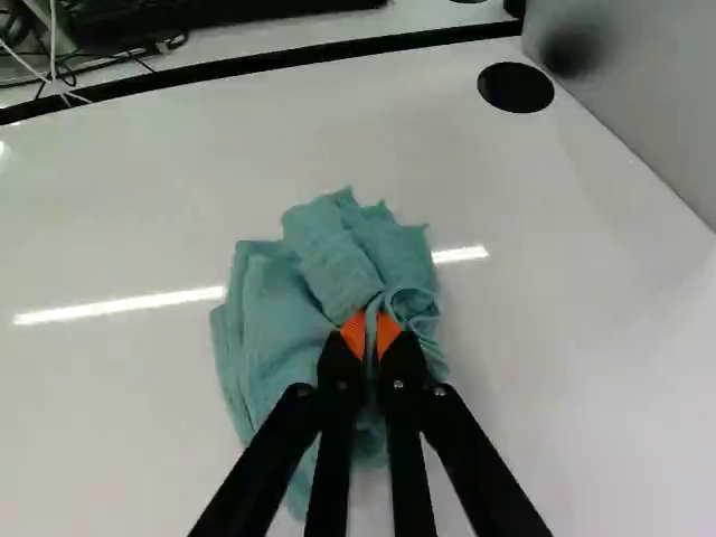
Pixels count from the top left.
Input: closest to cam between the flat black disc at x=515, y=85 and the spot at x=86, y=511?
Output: spot at x=86, y=511
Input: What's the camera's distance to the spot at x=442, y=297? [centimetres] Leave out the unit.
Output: 23
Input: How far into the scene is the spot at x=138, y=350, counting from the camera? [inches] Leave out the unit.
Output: 8
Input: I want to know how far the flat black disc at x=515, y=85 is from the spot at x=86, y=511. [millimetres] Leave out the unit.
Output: 556
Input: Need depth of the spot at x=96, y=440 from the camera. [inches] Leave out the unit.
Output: 7
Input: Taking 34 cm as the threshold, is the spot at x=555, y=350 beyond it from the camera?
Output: nope
